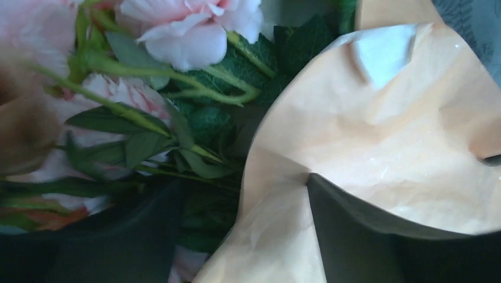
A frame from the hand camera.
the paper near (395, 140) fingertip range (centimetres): 9.1
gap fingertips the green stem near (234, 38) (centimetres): 7.6
